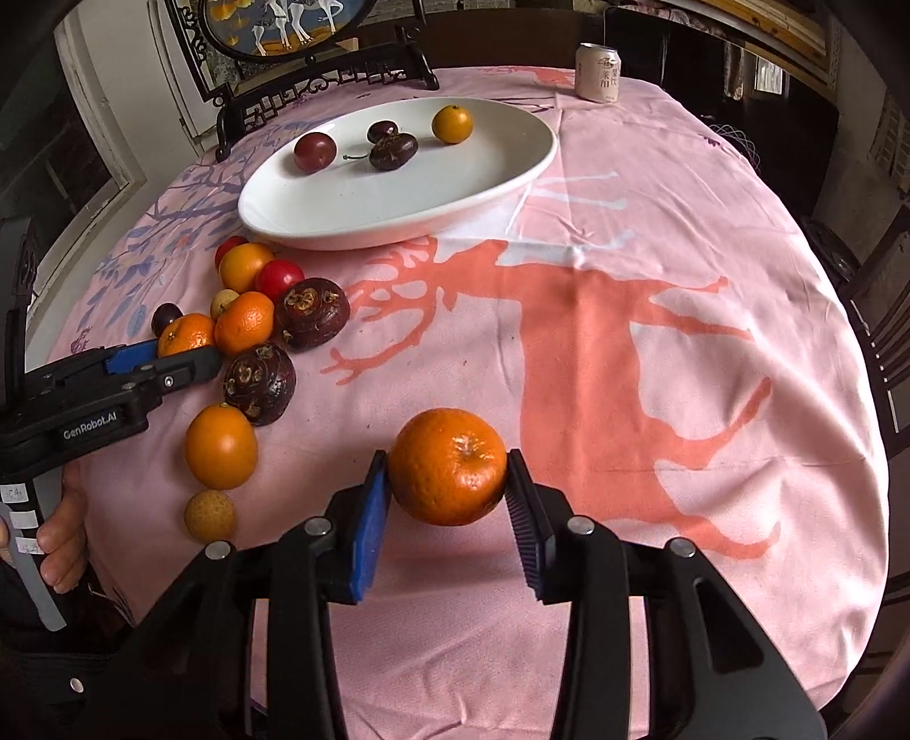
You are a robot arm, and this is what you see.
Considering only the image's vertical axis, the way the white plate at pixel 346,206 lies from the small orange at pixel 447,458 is up.
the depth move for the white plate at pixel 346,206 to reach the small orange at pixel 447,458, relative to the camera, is closer
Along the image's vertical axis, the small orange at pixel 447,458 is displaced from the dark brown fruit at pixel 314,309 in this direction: down.
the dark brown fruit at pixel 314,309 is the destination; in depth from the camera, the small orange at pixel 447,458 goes farther
